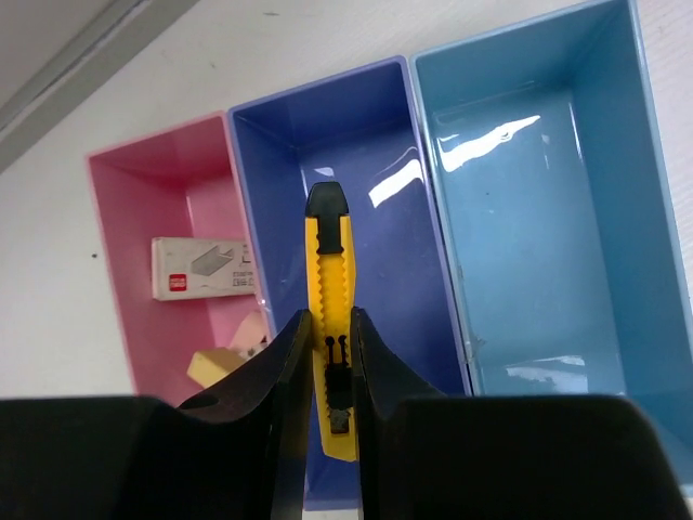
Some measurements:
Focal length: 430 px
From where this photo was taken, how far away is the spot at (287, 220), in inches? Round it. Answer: 8
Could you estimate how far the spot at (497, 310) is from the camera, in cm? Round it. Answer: 22
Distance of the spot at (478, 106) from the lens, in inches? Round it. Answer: 8
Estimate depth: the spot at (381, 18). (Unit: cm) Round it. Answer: 23
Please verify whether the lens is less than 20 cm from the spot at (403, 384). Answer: yes
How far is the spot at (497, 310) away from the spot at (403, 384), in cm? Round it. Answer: 15
